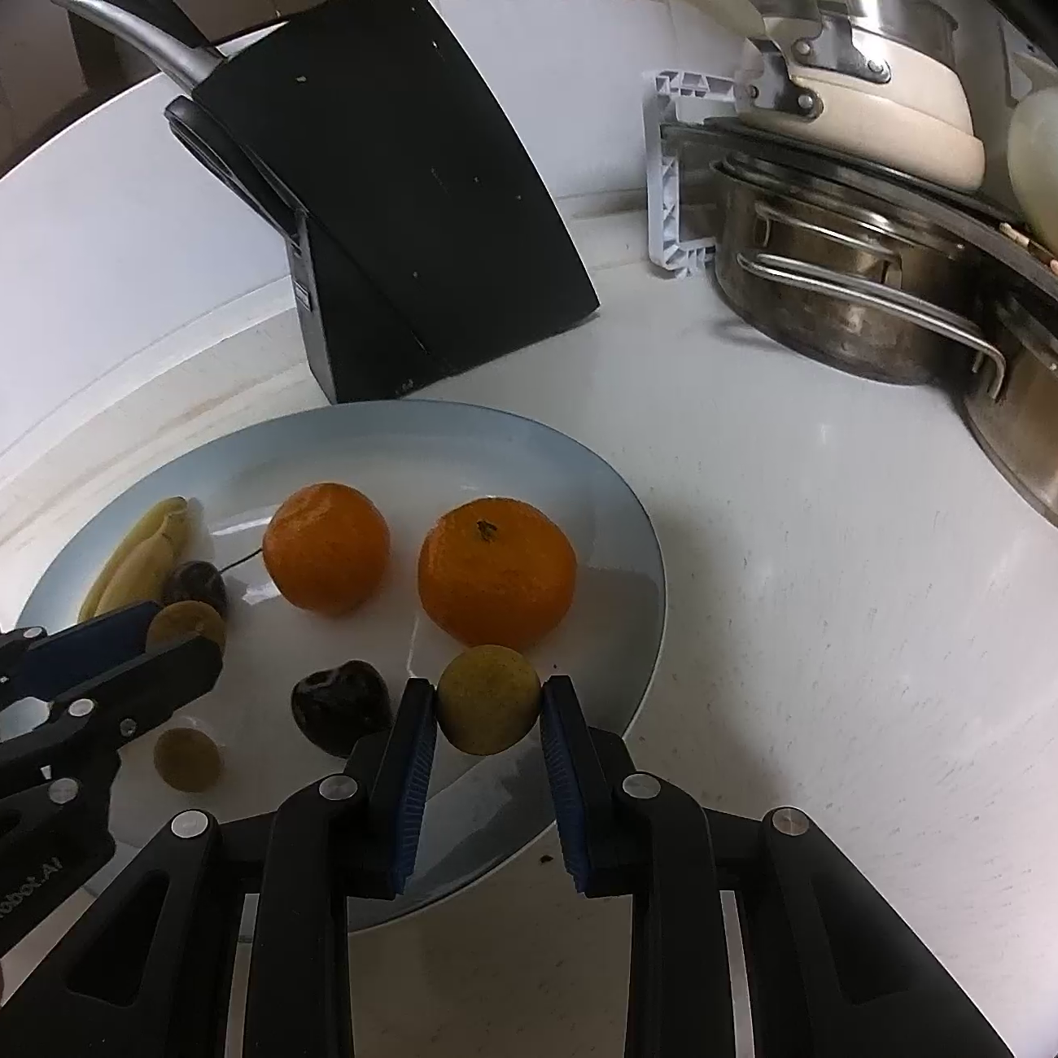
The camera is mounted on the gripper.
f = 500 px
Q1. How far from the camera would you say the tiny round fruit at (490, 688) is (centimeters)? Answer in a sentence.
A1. Seen from the camera, the tiny round fruit at (490, 688) lies at a depth of 11.2 cm.

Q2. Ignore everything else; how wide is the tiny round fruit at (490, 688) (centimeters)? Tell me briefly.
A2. The tiny round fruit at (490, 688) is roughly 2.4 cm across.

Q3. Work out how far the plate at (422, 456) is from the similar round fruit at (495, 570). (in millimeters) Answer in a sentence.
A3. The estimated distance from the similar round fruit at (495, 570) to the plate at (422, 456) is 95 mm.

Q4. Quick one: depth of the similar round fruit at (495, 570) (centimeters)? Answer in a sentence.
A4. In camera coordinates, the similar round fruit at (495, 570) has a depth of 13.7 cm.

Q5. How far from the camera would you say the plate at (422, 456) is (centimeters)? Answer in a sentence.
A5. The distance between the lens and the plate at (422, 456) is 21.4 cm.

